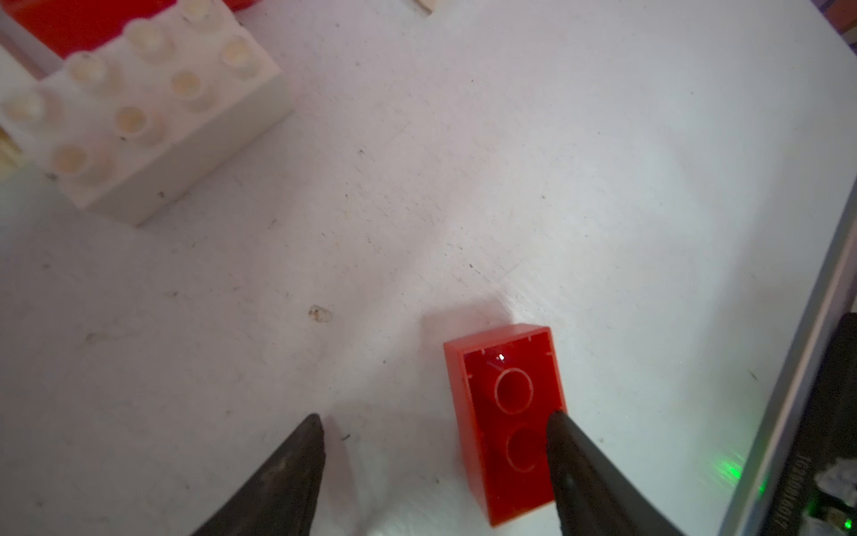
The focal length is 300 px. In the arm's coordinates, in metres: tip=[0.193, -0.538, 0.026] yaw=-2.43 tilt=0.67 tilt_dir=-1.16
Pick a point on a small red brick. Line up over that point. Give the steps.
Small red brick: at (505, 418)
Going straight down, the gripper lands at: (420, 422)
Error right in the picture ≈ 0.023 m
Error up in the picture ≈ 0.005 m
Picture right, in the arm's axes = (cos(yaw), sin(yaw)) = (cos(-2.43), sin(-2.43)) = (-0.757, -0.653)
Picture up, in the arm's axes = (-sin(yaw), cos(yaw)) = (0.653, -0.757)
Move = error right * picture right + error up * picture up = 0.023 * (-0.757, -0.653) + 0.005 * (0.653, -0.757) = (-0.014, -0.019) m
Goal = tip + move = (0.193, -0.538) + (-0.014, -0.019) = (0.179, -0.557) m
Length of the move = sqrt((-0.014)^2 + (-0.019)^2) = 0.024 m
Lined up before the move (within 0.02 m)? 0.024 >= 0.02, so no
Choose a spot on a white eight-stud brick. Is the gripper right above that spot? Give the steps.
White eight-stud brick: at (139, 121)
Going straight down, the gripper lands at: (420, 422)
Error right in the picture ≈ -0.083 m
Error up in the picture ≈ 0.083 m
Picture right, in the arm's axes = (cos(yaw), sin(yaw)) = (cos(-2.43), sin(-2.43)) = (-0.757, -0.653)
Picture up, in the arm's axes = (-sin(yaw), cos(yaw)) = (0.653, -0.757)
Move = error right * picture right + error up * picture up = -0.083 * (-0.757, -0.653) + 0.083 * (0.653, -0.757) = (0.117, -0.009) m
Goal = tip + move = (0.193, -0.538) + (0.117, -0.009) = (0.310, -0.547) m
Length of the move = sqrt(0.117^2 + (-0.009)^2) = 0.117 m
Lined up (within 0.02 m)? 0.117 >= 0.02, so no
